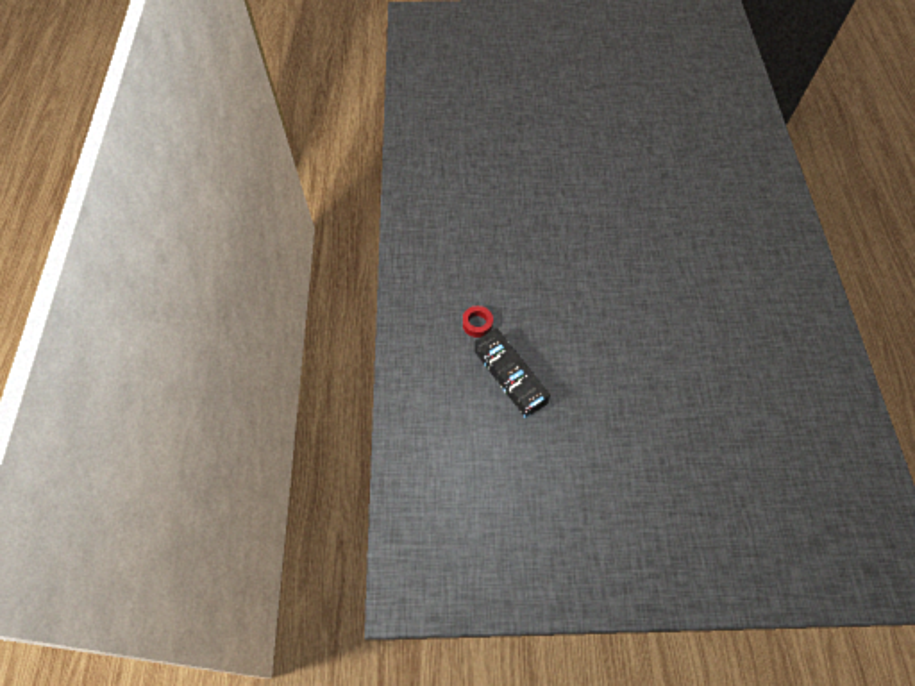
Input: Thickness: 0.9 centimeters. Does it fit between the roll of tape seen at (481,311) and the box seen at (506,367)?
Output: Yes.
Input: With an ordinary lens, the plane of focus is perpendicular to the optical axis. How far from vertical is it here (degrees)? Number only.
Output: 61
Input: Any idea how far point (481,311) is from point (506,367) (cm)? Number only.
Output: 12.2
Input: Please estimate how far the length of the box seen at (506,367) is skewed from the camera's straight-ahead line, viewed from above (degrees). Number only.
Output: 33
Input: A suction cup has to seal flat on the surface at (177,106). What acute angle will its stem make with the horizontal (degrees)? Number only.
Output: 0
